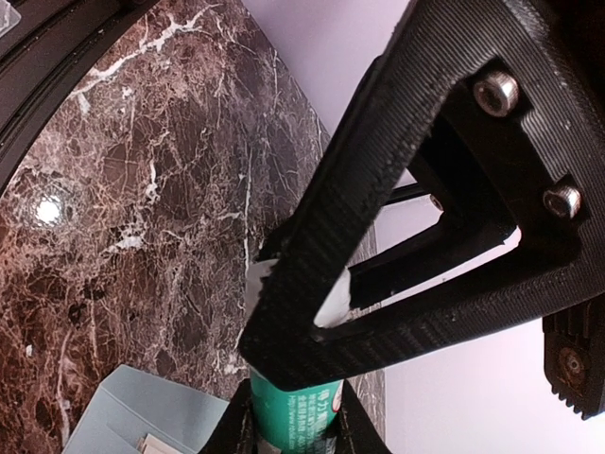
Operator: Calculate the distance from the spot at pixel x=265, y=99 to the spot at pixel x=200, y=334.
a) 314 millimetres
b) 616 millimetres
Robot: a
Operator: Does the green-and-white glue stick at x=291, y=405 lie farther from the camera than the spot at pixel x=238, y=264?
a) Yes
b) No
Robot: b
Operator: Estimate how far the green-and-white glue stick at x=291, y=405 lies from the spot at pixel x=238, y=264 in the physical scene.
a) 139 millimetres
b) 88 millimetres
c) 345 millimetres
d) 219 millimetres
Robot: d
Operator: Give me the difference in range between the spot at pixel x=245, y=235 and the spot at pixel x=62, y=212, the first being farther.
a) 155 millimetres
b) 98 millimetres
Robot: a
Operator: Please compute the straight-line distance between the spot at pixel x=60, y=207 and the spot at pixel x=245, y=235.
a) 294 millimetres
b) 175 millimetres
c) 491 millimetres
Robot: b
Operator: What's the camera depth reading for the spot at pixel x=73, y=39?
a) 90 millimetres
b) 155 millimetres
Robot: b
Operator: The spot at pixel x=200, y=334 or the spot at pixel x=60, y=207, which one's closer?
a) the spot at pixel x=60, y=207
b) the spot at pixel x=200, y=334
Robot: a
